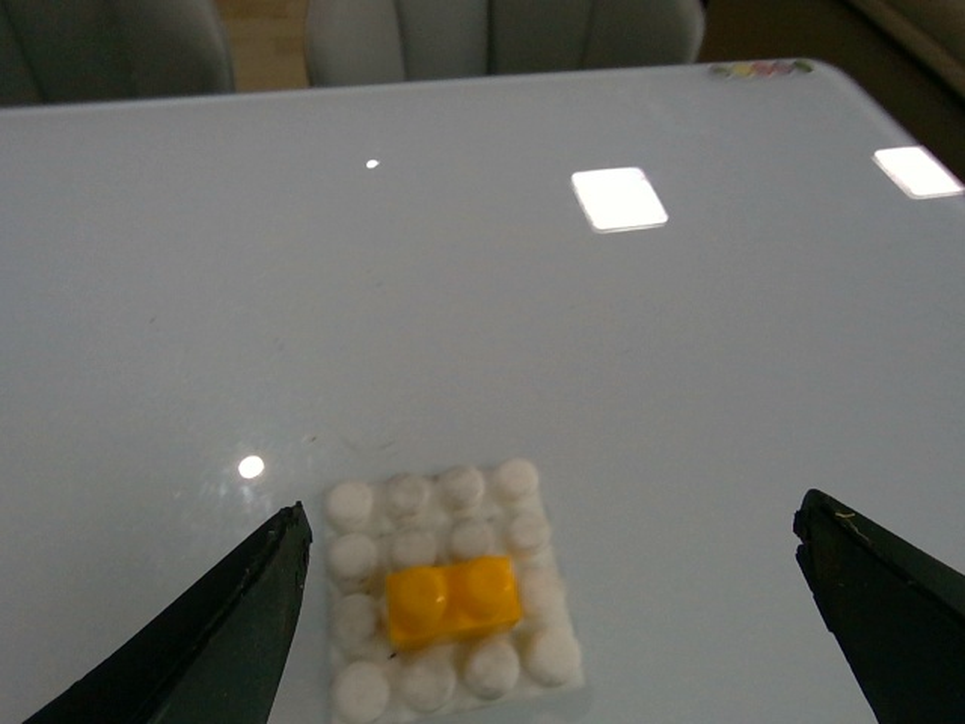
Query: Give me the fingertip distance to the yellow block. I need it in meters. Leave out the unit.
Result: 0.19
